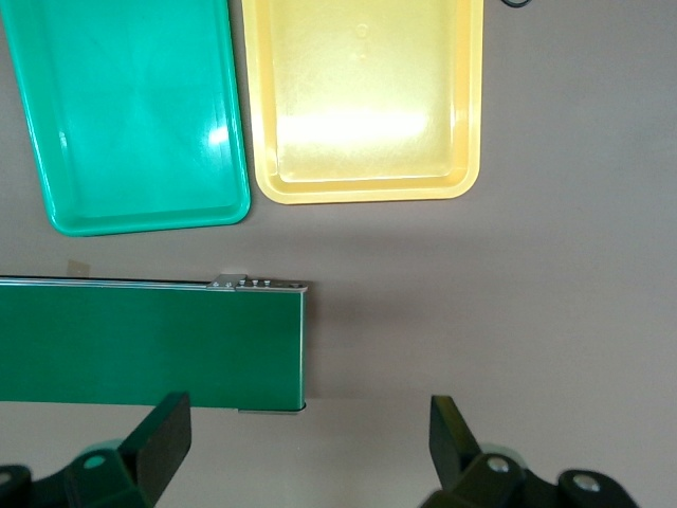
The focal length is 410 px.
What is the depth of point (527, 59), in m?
0.481
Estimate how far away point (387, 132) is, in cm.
50.0
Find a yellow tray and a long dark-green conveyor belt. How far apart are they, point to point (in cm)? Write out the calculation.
Yellow tray: at (366, 101), depth ≈ 49.3 cm
Long dark-green conveyor belt: at (149, 345), depth ≈ 48.0 cm
Offset across the image ≈ 38.9 cm
Depth offset = 49.3 − 48.0 = 1.3 cm
Distance = √(offset across the image² + depth offset²) = √(38.9² + 1.3²) = 38.9 cm
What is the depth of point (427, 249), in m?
0.527
